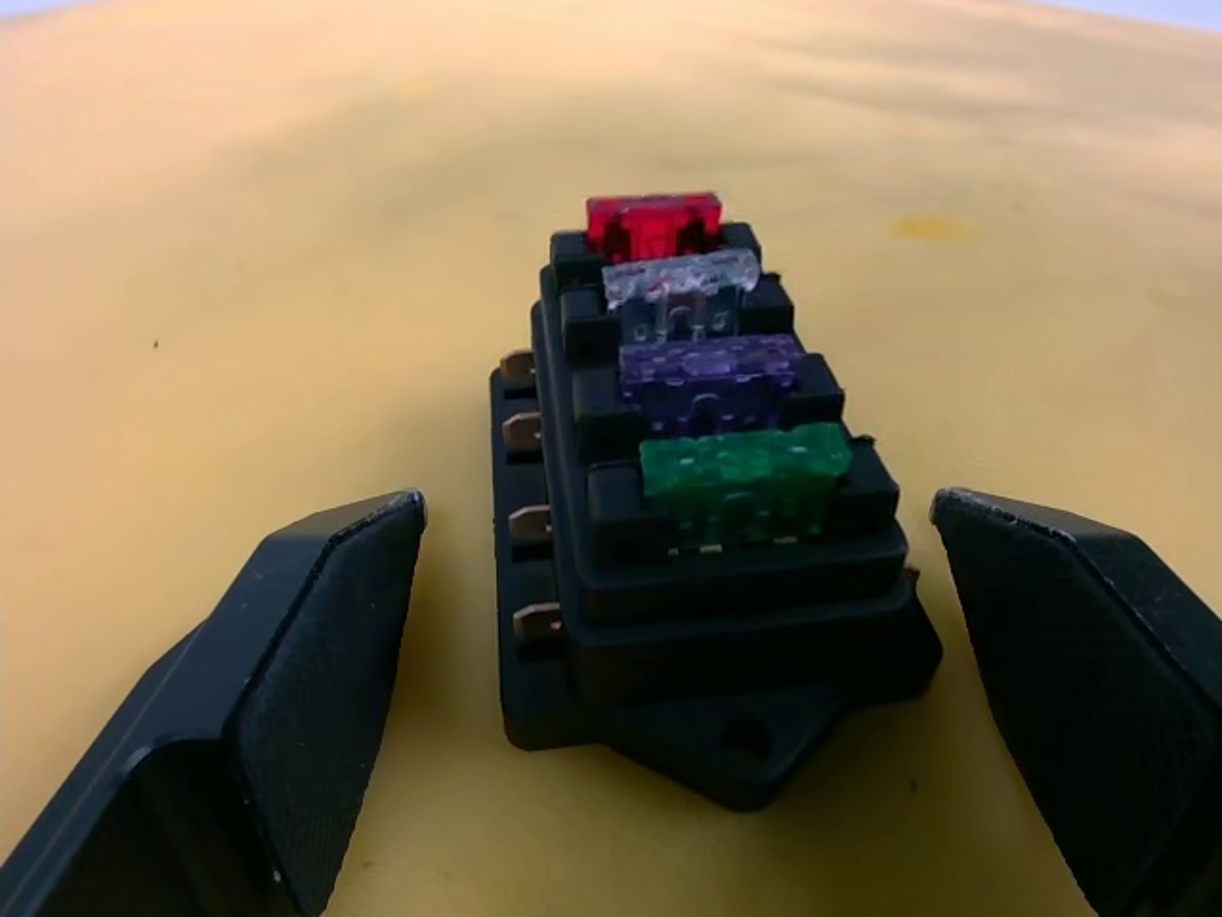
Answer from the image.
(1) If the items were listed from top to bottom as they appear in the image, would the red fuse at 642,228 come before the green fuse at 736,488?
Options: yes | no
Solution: yes
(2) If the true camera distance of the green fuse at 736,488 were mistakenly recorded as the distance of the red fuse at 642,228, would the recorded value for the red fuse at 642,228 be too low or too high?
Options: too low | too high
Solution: too low
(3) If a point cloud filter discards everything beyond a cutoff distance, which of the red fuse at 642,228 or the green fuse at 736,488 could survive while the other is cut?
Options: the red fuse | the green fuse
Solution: the green fuse
